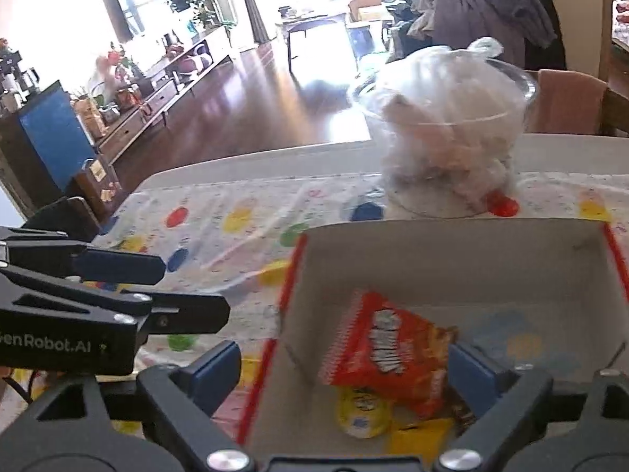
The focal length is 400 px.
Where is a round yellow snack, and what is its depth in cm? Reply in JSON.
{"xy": [363, 411], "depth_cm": 31.8}
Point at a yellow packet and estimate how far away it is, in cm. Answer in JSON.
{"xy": [419, 435], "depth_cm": 28.8}
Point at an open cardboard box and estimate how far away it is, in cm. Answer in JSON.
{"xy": [461, 260], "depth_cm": 35.8}
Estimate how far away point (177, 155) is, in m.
2.681
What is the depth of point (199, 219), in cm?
60.2
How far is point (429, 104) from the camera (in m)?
0.390
